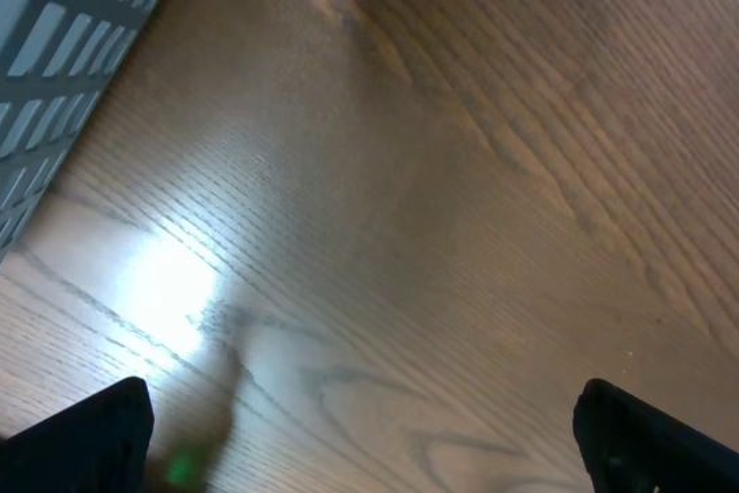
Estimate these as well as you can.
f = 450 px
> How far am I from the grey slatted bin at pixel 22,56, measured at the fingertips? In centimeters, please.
Distance is 16.1 centimeters.
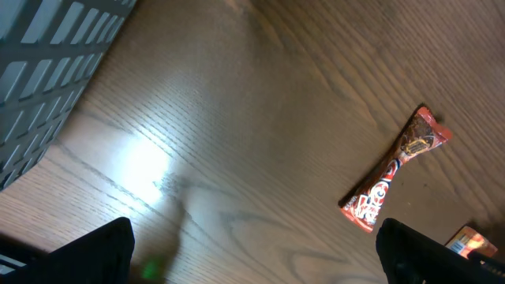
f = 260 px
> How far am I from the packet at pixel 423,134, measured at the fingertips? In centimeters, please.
Distance is 32.3 centimeters.
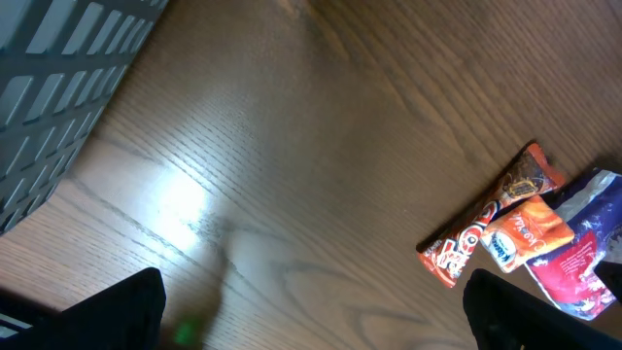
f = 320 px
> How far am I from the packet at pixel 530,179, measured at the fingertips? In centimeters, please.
Distance is 32.2 centimeters.
